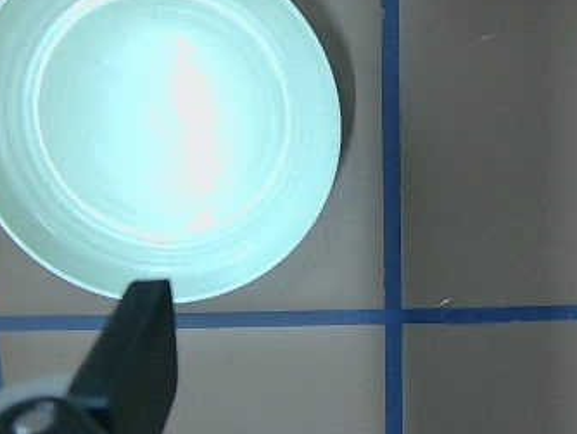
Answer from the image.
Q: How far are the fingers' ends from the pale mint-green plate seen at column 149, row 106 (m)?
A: approximately 0.305 metres
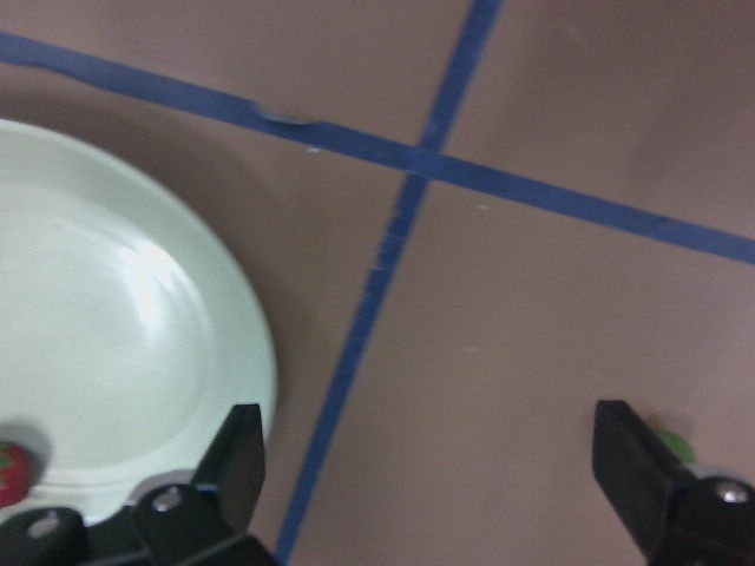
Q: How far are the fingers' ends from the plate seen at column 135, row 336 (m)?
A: approximately 0.130 metres
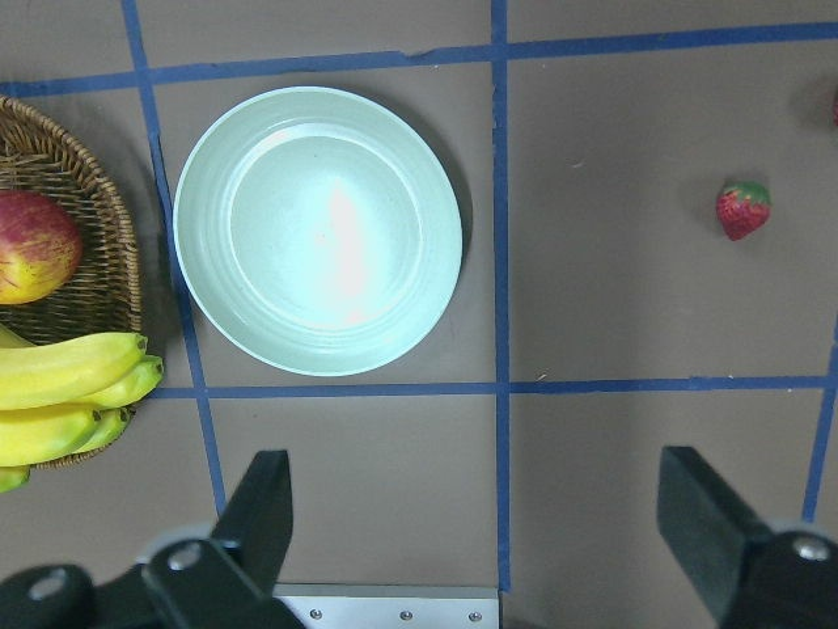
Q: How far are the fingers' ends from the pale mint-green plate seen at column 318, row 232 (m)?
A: approximately 0.300 metres
